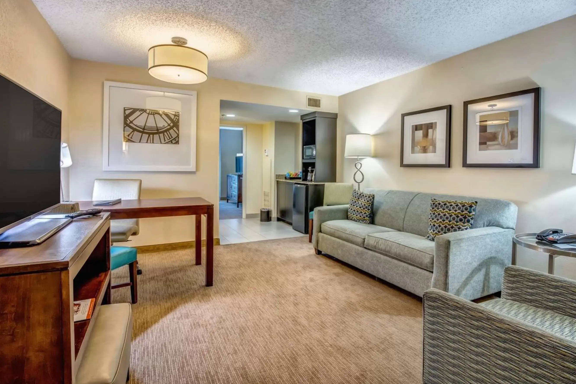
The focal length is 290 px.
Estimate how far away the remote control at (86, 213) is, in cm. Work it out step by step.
Edges: (65, 216), (102, 210)
Real size parallel to the image plane ~ 20.8 cm
Size in pixels = sqrt((102 - 65)**2 + (216 - 210)**2) = 37 px
Distance = focal length * real size / size in pixels = 290 * 20.8 / 37 = 163.0 cm
